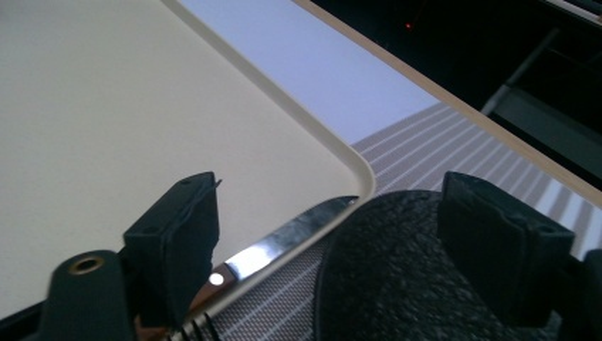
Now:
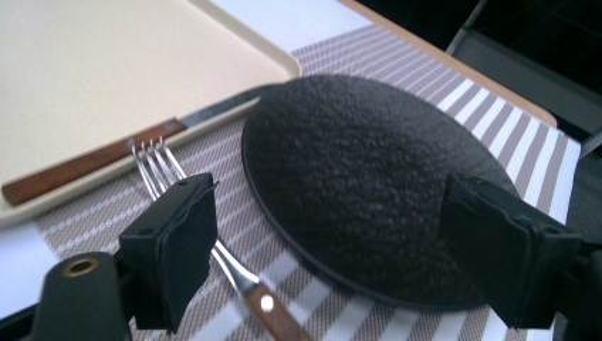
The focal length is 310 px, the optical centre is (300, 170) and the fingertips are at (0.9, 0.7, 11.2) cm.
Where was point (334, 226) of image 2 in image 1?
out of view
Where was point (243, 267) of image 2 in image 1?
out of view
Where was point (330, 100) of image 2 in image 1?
[411, 227]
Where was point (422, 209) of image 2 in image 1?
out of view
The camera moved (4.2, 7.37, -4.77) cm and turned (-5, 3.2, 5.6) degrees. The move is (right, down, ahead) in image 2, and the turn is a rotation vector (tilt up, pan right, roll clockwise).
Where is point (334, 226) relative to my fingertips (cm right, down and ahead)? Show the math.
Match in image 1: out of view, so can't triangulate
Estimated depth ≈ 18.6 cm
Right of the camera = (x - centre x) · depth / focal length = (334 - 300) · 18.6 / 310 = 2.0 cm
Down from the camera = (y - centre y) · depth / focal length = (226 - 170) · 18.6 / 310 = 3.4 cm
Offset = (right, down, depth) - fingertips = (2.0, 3.4, 18.6) - (0.9, 0.7, 11.2) = (1.1, 2.7, 7.4) cm
Would the fingertips close on that exact spot? no
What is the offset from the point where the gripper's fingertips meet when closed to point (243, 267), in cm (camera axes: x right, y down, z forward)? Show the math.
Match in image 1: out of view, so can't triangulate
Estimated depth ≈ 16.6 cm
Right of the camera = (x - centre x) · depth / focal length = (243 - 300) · 16.6 / 310 = -3.1 cm
Down from the camera = (y - centre y) · depth / focal length = (267 - 170) · 16.6 / 310 = 5.2 cm
Offset = (right, down, depth) - fingertips = (-3.1, 5.2, 16.6) - (0.9, 0.7, 11.2) = (-4.0, 4.5, 5.4) cm
Would the fingertips close on that exact spot? no
